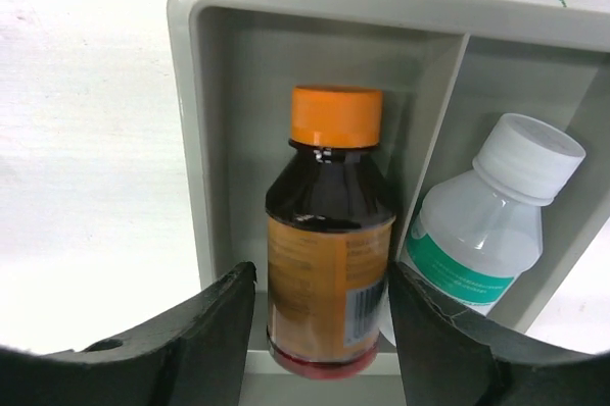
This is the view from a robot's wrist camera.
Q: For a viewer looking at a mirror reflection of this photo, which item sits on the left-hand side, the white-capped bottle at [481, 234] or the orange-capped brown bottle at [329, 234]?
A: the white-capped bottle
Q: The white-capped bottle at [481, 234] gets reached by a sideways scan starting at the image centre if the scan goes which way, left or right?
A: right
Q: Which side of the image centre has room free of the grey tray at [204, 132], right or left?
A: right
